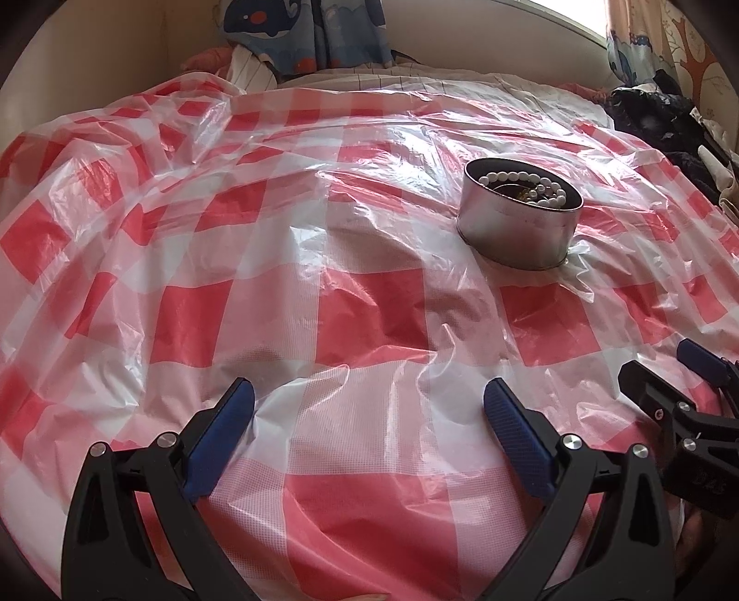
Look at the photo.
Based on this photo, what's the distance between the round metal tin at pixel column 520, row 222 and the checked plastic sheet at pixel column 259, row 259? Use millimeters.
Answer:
About 165 mm.
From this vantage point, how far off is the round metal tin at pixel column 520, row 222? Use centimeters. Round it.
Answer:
About 16 cm.
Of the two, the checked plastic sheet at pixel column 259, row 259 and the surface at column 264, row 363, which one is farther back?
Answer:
The checked plastic sheet at pixel column 259, row 259.
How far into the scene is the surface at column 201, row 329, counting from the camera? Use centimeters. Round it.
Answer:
About 14 cm.
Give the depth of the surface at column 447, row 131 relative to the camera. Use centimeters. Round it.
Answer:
About 31 cm.
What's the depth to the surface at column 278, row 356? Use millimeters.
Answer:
About 127 mm.
